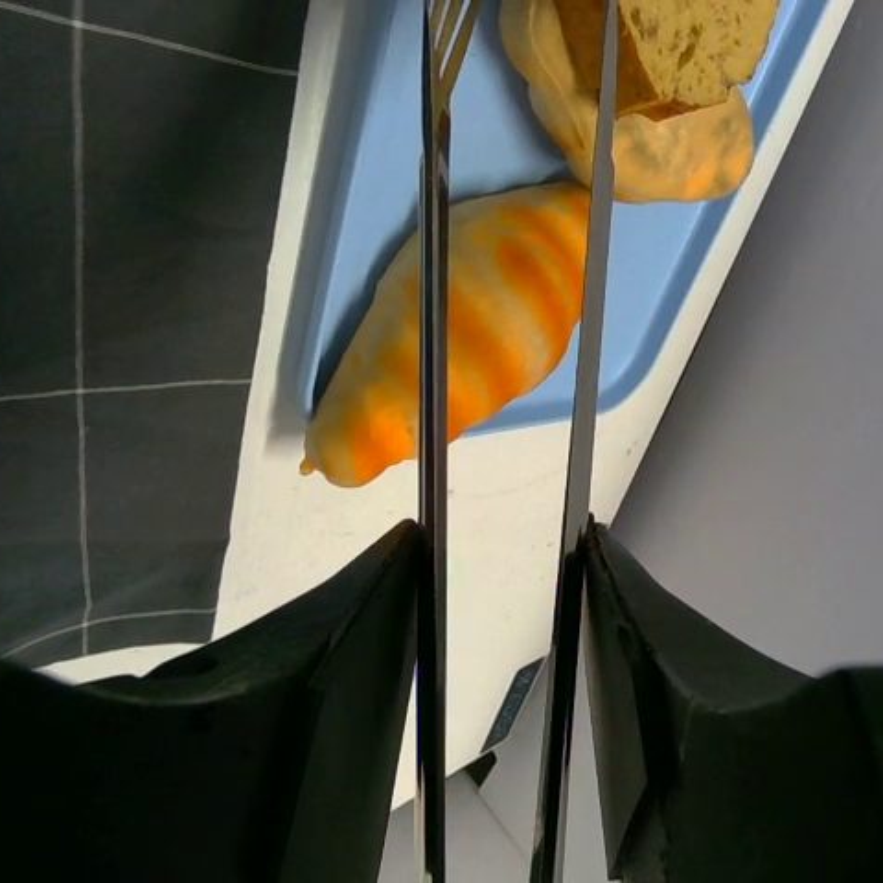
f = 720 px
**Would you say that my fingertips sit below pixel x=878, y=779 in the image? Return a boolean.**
false

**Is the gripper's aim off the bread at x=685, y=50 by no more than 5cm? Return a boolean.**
false

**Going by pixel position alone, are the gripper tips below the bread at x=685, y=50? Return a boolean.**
true

